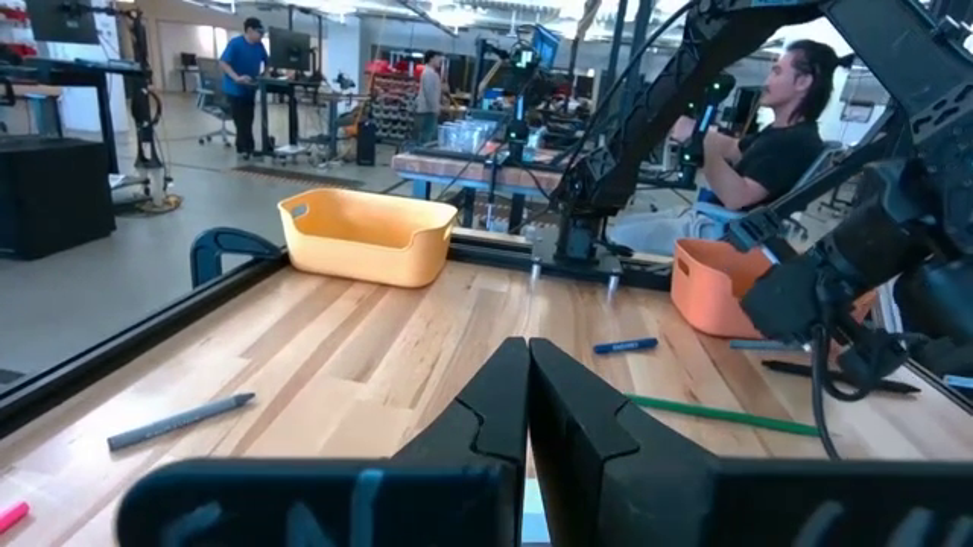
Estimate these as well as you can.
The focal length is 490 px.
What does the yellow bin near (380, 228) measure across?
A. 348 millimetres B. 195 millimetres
B
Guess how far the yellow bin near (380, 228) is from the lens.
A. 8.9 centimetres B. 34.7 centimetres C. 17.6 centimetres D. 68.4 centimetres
D
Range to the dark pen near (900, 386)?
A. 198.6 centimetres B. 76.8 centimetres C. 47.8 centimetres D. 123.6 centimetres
C
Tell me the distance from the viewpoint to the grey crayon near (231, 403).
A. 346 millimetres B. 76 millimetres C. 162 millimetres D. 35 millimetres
A
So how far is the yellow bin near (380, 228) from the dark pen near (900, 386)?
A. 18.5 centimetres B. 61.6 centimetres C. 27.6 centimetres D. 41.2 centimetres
B
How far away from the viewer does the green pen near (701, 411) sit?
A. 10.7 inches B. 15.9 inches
B
